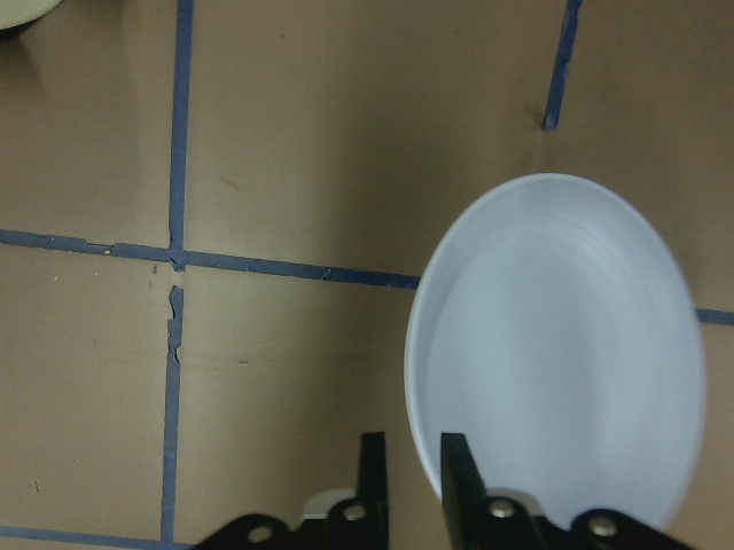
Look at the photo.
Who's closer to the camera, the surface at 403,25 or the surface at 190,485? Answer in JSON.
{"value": "surface at 403,25"}
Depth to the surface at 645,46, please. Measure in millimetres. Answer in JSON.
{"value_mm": 348}
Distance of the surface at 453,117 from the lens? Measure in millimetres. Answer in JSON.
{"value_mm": 357}
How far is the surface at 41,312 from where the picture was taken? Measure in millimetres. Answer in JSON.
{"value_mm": 386}
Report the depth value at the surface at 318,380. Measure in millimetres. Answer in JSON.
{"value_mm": 407}
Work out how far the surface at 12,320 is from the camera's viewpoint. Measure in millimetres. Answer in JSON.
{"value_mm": 387}
